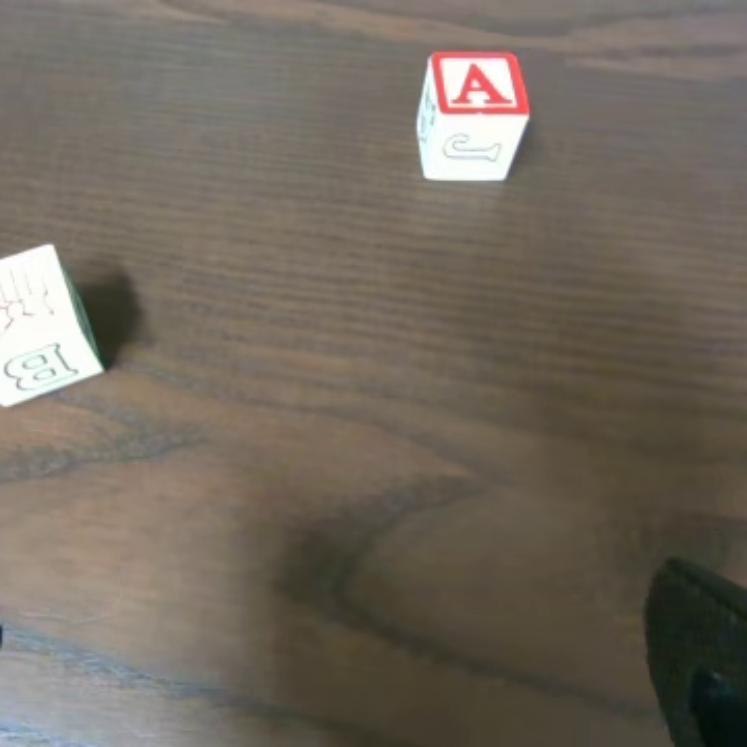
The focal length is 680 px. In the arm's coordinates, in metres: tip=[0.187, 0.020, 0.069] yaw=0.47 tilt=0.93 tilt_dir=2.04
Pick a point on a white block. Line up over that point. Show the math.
White block: pixel (17, 312)
Going straight down, the gripper lands at: (306, 668)
Offset right in the image ≈ -0.078 m
Offset up in the image ≈ 0.085 m
Image right, in the arm's axes = (cos(yaw), sin(yaw)) = (cos(0.47), sin(0.47)) = (0.892, 0.453)
Image up, in the arm's axes = (-sin(yaw), cos(yaw)) = (-0.453, 0.892)
Move = offset right · image right + offset up · image up = -0.078 · (0.892, 0.453) + 0.085 · (-0.453, 0.892) = (-0.108, 0.040) m
New position = tip + move = (0.187, 0.020) + (-0.108, 0.040) = (0.079, 0.060) m
Length of the move = √((-0.108)² + 0.040²) = 0.115 m
Lined up before the move (within 0.02 m)? 0.115 ≥ 0.02, so no
